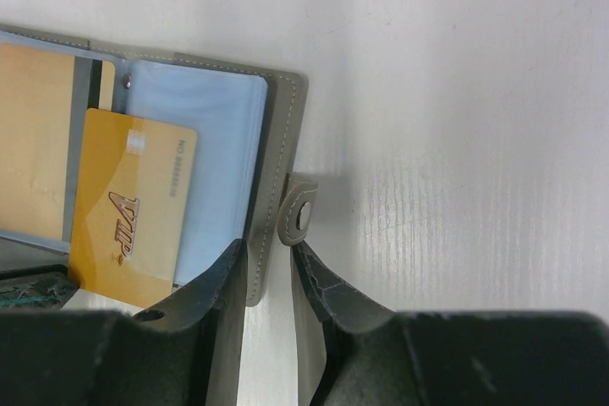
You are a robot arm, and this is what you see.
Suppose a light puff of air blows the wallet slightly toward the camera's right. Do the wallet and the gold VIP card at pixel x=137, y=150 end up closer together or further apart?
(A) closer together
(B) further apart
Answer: (B)
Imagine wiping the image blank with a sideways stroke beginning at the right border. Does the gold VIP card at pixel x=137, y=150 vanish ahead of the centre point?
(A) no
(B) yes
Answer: (A)
